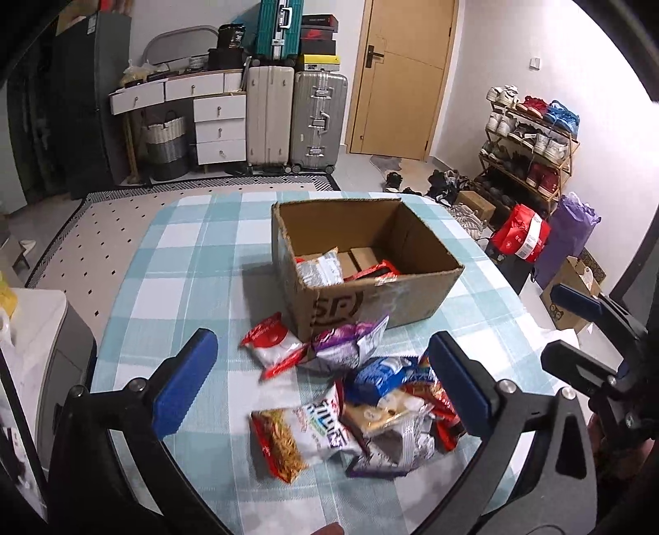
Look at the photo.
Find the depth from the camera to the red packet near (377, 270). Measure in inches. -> The depth is 14.3in.
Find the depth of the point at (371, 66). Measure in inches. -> The depth is 79.1in.
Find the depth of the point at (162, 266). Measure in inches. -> The depth is 14.4in.
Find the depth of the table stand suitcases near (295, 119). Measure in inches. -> The depth is 65.0in.
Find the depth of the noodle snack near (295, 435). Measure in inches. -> The depth is 7.2in.
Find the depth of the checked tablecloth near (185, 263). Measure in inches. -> The depth is 15.0in.
